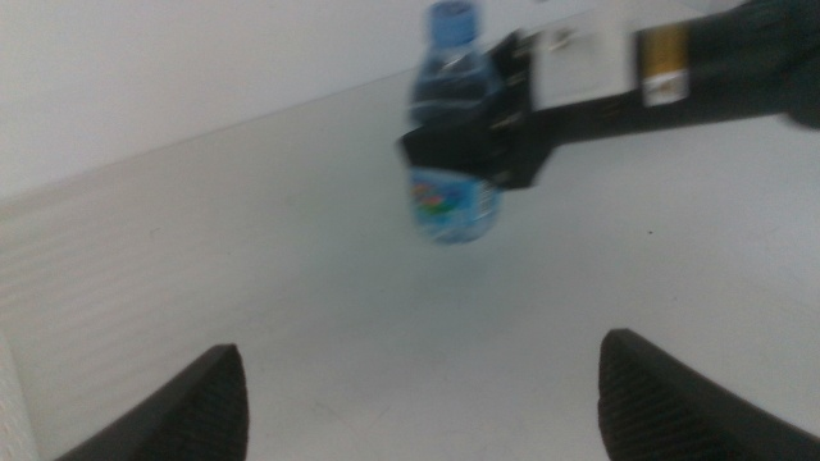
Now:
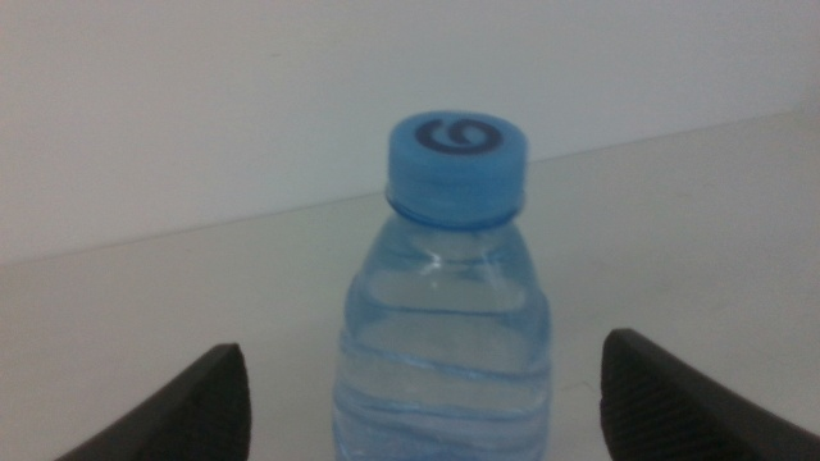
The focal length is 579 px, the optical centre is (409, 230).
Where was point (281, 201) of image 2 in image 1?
[285, 103]
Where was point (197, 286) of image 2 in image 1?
[246, 163]
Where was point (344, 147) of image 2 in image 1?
[321, 61]
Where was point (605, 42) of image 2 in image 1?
out of view
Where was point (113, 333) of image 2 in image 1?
[207, 194]
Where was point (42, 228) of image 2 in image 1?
[143, 139]
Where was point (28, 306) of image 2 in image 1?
[151, 186]
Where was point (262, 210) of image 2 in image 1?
[274, 110]
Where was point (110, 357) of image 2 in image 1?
[211, 206]
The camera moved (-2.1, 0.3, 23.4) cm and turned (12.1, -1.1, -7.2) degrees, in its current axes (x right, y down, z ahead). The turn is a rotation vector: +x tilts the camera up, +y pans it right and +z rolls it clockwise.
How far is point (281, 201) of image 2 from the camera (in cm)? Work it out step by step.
In image 1: (285, 103)
Lens distortion: small
With the camera's turn undone = (285, 103) rotated by (-12.1, 1.1, 7.2) degrees = (308, 214)
Parallax in x = 308 - 281 = 27 px
Pixels from centre = 308 - 409 = -101 px
Depth = (focal length * move right - pixels from centre * move ahead) / parallax = (579 * (-2.1) - (-101) * 23.4) / 27 = (-1215.9 - (-2363.4)) / 27 = 1147.5 / 27 = 42.5 cm
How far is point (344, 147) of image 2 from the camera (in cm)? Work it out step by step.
In image 1: (321, 61)
Lens distortion: small
With the camera's turn undone = (321, 61) rotated by (-12.1, 1.1, 7.2) degrees = (349, 179)
Parallax in y = 179 - 147 = 32 px
Pixels from centre = 179 - 230 = -51 px
Depth = (focal length * move down - pixels from centre * move ahead) / parallax = (579 * 0.3 - (-51) * 23.4) / 32 = (173.7 - (-1193.4)) / 32 = 1367.1 / 32 = 42.7 cm
